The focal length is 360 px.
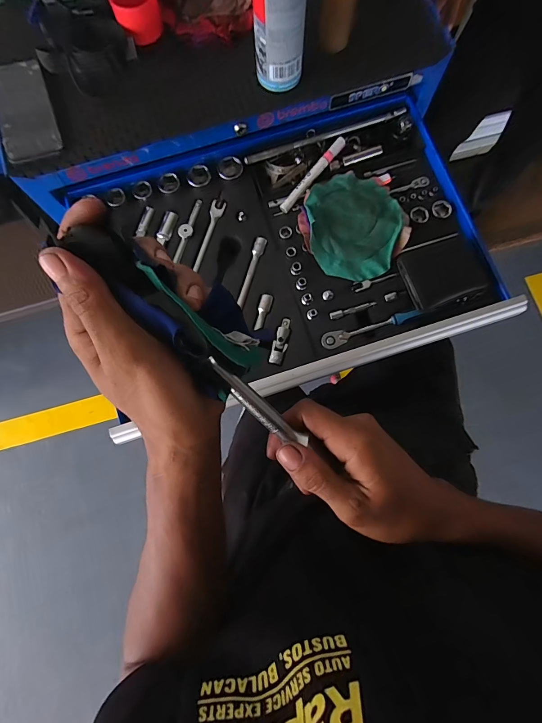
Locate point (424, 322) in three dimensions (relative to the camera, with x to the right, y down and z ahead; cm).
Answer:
(22.8, -5.9, 52.9)

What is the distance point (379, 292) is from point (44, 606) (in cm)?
166.7

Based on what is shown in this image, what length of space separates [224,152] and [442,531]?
1.981 ft

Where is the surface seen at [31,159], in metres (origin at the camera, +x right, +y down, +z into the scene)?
(-0.339, -0.286, 0.505)

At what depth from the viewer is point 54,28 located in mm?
529

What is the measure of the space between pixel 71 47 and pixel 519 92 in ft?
3.737

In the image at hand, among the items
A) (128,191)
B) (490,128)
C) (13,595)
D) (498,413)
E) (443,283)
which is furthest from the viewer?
(498,413)

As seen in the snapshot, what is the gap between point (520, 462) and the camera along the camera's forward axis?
161.5cm

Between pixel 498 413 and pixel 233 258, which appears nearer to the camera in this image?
pixel 233 258

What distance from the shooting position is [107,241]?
0.666ft

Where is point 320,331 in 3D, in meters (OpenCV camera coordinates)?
(0.074, -0.045, 0.536)

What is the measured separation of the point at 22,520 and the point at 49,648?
47.7 cm

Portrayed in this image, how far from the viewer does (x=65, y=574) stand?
141.9cm

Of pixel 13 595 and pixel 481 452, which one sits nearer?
pixel 13 595

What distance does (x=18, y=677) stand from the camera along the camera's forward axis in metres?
1.255

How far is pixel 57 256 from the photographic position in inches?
7.40

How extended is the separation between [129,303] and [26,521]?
160.6 cm

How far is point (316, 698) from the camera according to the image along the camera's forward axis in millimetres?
182

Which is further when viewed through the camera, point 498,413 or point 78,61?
point 498,413

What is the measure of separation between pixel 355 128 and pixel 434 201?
17.9 centimetres

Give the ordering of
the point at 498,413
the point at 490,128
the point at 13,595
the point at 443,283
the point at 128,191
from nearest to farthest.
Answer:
1. the point at 443,283
2. the point at 128,191
3. the point at 490,128
4. the point at 13,595
5. the point at 498,413

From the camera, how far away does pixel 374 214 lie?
54.3 cm

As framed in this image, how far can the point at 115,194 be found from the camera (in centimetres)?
57.6
